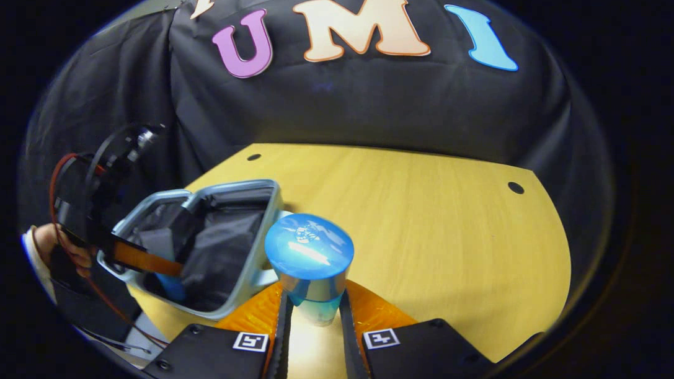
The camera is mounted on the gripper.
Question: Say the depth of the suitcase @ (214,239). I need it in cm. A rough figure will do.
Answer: 33 cm

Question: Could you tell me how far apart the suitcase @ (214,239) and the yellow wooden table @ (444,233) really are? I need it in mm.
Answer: 451 mm

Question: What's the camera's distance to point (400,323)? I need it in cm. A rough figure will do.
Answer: 8 cm

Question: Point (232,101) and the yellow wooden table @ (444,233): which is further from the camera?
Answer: Point (232,101)

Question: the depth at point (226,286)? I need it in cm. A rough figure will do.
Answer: 25 cm

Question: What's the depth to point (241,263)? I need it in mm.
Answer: 290 mm

